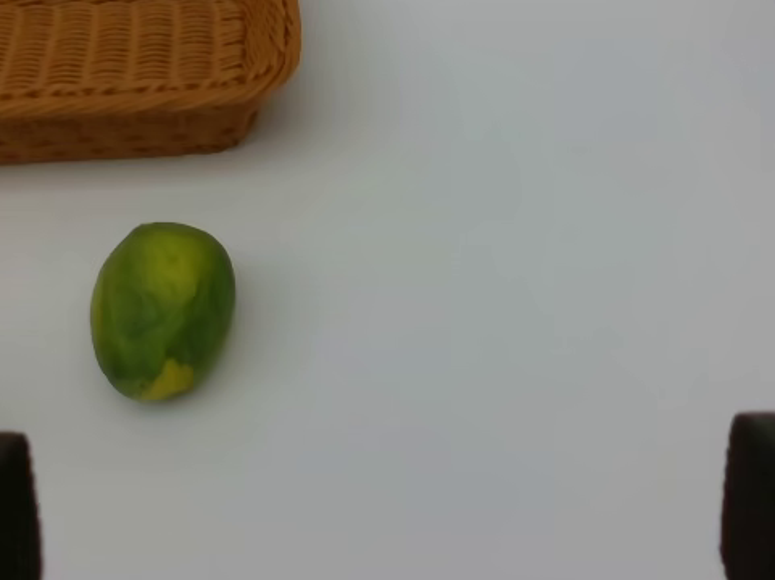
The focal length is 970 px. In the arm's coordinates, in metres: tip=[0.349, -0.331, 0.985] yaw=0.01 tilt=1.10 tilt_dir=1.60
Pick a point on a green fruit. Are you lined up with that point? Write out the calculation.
Green fruit: pixel (163, 292)
Spot straight below the gripper: below the picture
Offset right in the picture ~ -0.089 m
Offset up in the picture ~ 0.192 m
Picture right, in the arm's axes = (cos(yaw), sin(yaw)) = (cos(0.01), sin(0.01)) = (1.000, 0.010)
Picture up, in the arm's axes = (-sin(yaw), cos(yaw)) = (-0.010, 1.000)
Move = offset right * picture right + offset up * picture up = -0.089 * (1.000, 0.010) + 0.192 * (-0.010, 1.000) = (-0.091, 0.191) m
New position = tip + move = (0.349, -0.331) + (-0.091, 0.191) = (0.258, -0.140) m
Distance to move = sqrt((-0.091)**2 + 0.191**2) = 0.212 m
Lined up (within 0.02 m)? 0.212 >= 0.02, so no
